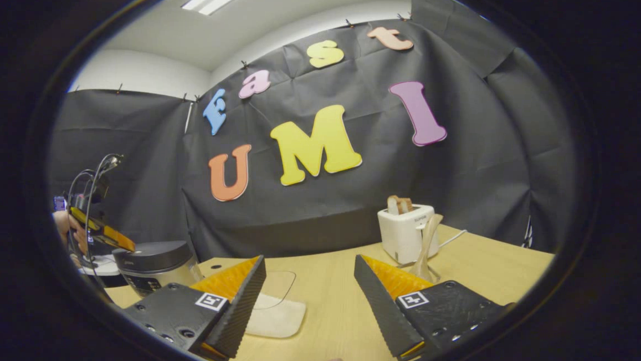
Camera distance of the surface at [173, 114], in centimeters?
approx. 106.5 cm
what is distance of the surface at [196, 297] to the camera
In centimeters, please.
approx. 5.5 cm
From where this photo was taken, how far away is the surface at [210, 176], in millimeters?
approx. 998 mm
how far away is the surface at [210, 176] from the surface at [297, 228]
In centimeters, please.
approx. 69.0 cm
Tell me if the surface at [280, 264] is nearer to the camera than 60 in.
yes
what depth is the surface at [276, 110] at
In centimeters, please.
approx. 85.2 cm
